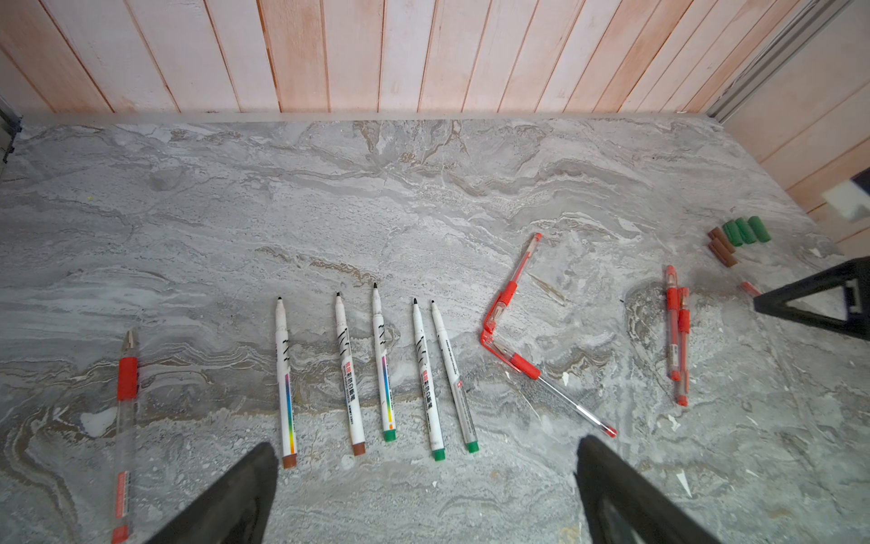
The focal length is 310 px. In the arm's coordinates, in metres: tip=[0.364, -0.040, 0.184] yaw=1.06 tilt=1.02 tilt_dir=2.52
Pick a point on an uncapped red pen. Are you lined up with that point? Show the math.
Uncapped red pen: pixel (125, 400)
Where the gripper would land if lowered straight down: (385, 471)
Error right in the image: about -0.195 m
Error up in the image: about 0.044 m
Image right, in the arm's axes = (cos(yaw), sin(yaw)) = (cos(1.06), sin(1.06)) = (0.489, 0.872)
Image up, in the arm's axes = (-sin(yaw), cos(yaw)) = (-0.872, 0.489)
Move = error right * image right + error up * image up = -0.195 * (0.489, 0.872) + 0.044 * (-0.872, 0.489) = (-0.134, -0.149) m
Target = tip + move = (0.364, -0.040) + (-0.134, -0.149) = (0.230, -0.189) m
Length of the move = sqrt((-0.134)^2 + (-0.149)^2) = 0.200 m
Lined up (within 0.02 m)? 0.200 >= 0.02, so no
